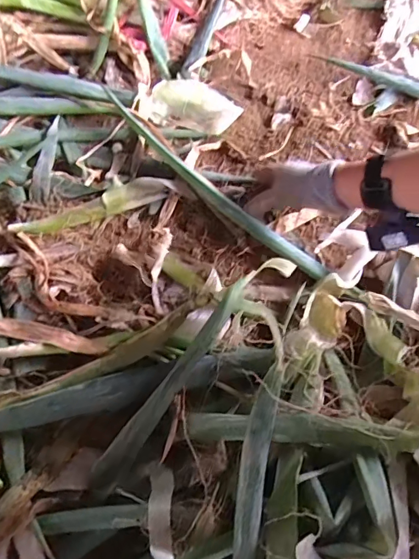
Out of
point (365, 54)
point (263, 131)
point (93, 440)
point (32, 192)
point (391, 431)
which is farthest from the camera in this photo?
point (365, 54)

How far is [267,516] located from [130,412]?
208 millimetres

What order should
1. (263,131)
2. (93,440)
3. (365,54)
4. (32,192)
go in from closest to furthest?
(93,440) < (32,192) < (263,131) < (365,54)

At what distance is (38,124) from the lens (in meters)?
0.730

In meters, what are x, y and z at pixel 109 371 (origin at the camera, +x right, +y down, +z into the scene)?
(-0.123, 0.113, 0.544)

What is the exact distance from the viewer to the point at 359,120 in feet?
2.414

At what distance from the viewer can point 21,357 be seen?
547 mm

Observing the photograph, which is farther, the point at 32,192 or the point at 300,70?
the point at 300,70

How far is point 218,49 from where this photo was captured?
768 millimetres

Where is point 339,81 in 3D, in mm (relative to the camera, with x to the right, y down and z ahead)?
(226, -344, 768)

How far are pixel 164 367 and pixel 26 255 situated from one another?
25.1cm

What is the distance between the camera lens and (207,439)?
46.4cm

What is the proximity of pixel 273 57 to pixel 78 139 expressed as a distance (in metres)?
0.385

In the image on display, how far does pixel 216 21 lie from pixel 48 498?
759mm

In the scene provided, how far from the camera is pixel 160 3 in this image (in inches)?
30.11

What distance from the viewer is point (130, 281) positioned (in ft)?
1.975

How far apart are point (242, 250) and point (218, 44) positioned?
0.400 meters

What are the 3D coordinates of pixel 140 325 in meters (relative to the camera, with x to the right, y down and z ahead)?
(-0.087, 0.058, 0.558)

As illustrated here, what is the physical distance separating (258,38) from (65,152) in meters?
0.419

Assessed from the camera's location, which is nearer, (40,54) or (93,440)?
(93,440)

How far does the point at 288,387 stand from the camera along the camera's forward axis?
0.475 m

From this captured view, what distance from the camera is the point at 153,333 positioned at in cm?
54.4
